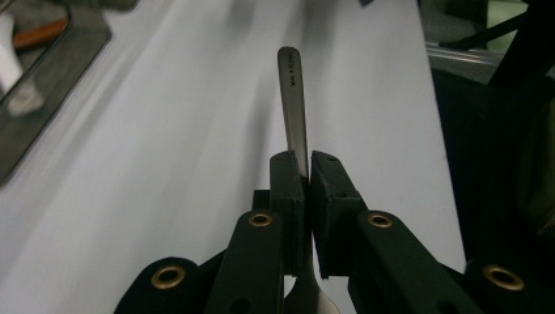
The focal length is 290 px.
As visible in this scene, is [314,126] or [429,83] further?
[429,83]

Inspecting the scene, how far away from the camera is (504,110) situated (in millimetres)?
302

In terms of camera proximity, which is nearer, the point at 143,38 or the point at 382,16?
the point at 143,38

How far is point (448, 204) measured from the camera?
0.554 ft

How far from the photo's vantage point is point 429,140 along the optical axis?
0.630 feet

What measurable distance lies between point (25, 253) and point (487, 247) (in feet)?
1.03

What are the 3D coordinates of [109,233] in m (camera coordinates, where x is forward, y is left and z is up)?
(0.152, 0.091, -0.041)

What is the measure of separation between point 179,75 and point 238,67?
0.146 feet

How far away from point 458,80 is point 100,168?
0.38 m

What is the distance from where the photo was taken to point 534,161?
249 millimetres

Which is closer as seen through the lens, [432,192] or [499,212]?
[432,192]

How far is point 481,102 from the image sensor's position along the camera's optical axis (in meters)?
0.32

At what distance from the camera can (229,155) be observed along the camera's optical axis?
0.592 ft

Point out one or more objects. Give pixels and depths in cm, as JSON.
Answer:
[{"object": "handle", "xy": [292, 98], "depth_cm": 13.6}]

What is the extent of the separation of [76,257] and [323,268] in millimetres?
135

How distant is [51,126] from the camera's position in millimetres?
185

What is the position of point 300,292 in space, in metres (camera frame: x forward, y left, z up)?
(0.086, -0.007, -0.041)

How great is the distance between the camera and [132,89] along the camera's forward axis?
204 millimetres
